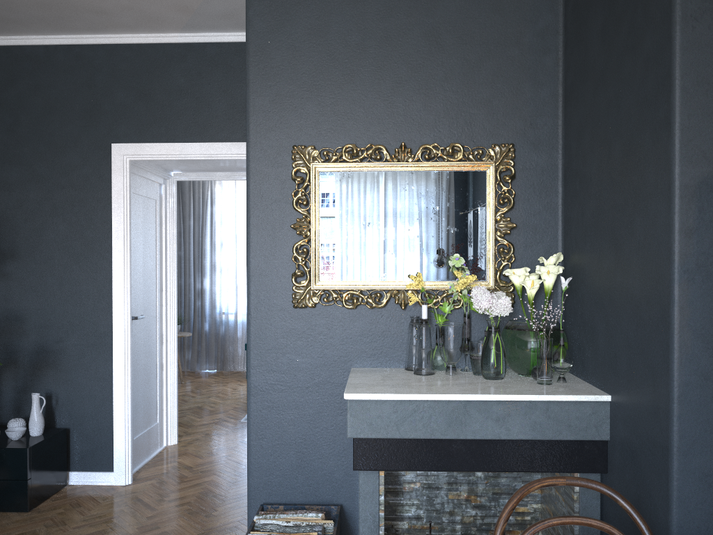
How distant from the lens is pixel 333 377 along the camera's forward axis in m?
2.95

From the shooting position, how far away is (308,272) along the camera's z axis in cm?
291

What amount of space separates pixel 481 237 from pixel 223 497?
2357mm

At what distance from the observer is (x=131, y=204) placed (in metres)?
4.35

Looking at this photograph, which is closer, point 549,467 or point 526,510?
point 549,467

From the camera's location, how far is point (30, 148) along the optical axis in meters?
4.15

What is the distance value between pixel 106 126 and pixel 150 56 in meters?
0.55

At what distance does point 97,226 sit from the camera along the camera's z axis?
13.6 feet

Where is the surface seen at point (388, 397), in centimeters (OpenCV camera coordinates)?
(12, 45, 233)

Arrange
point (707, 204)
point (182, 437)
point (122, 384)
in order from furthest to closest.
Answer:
1. point (182, 437)
2. point (122, 384)
3. point (707, 204)

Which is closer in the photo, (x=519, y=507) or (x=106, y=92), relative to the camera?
(x=519, y=507)

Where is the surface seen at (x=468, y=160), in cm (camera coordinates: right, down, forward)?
(53, -55, 292)

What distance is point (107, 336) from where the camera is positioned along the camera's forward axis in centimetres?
415

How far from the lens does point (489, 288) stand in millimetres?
2884

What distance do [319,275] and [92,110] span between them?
7.50ft

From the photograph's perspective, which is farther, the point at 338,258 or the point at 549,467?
the point at 338,258

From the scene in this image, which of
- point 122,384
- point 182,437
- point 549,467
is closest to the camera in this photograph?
point 549,467

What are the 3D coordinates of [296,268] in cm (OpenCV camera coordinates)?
(-28, -4, 291)

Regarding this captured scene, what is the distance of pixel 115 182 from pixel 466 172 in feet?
8.00

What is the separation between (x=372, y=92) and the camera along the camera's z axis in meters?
2.93

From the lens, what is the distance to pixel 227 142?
4.10 m

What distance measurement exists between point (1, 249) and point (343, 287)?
267 cm

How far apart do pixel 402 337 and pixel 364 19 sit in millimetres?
1519
